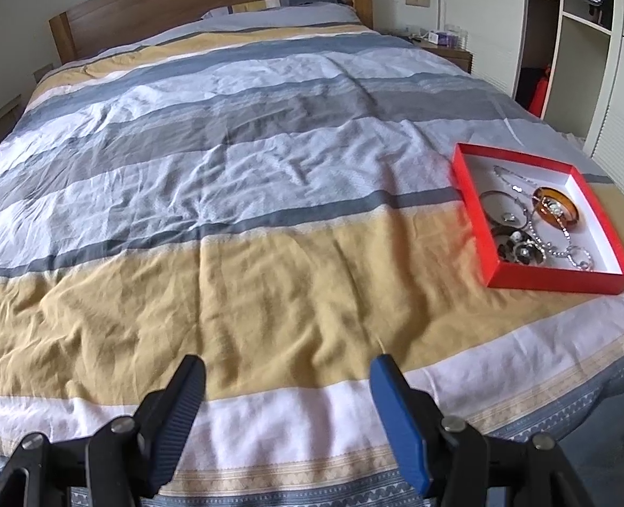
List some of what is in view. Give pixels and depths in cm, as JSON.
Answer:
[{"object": "striped duvet", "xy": [185, 180], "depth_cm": 41.7}]

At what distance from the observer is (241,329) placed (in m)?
0.265

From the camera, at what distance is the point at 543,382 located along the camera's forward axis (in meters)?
0.210

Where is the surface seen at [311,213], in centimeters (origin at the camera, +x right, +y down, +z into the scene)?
(0.0, -4.3, 35.6)

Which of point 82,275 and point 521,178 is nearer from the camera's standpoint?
point 82,275

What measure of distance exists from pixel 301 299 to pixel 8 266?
42.1 centimetres

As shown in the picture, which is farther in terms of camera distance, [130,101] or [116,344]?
[130,101]

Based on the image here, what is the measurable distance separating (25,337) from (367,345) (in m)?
0.351

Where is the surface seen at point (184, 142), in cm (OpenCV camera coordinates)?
(-20.9, -18.7, 49.6)

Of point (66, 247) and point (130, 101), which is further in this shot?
point (130, 101)

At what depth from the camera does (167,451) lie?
6.8 cm

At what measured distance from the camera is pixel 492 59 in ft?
4.317

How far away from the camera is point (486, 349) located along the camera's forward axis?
232 mm

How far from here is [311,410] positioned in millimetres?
211

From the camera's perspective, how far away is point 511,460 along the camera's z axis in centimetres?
6.1

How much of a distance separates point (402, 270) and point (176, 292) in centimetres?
21.4

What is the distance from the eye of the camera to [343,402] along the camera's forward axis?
21.5 cm

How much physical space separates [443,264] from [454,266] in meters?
0.012
